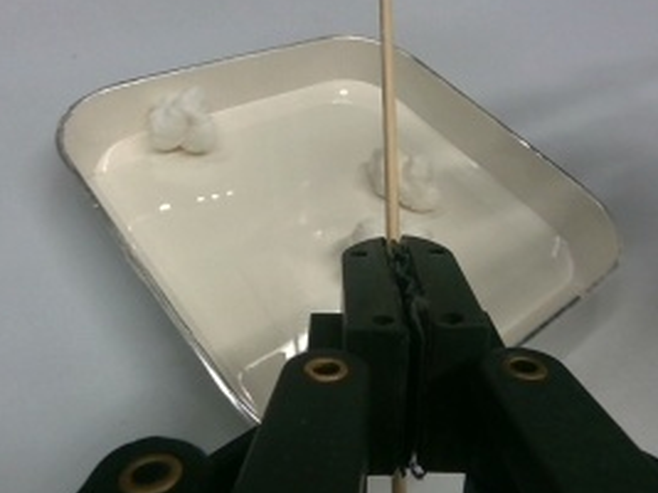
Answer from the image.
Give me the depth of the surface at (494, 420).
65 mm

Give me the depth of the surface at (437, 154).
223 mm

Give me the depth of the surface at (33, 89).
210 mm

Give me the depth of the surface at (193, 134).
196 mm

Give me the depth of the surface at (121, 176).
185 mm

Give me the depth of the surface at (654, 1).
396 mm

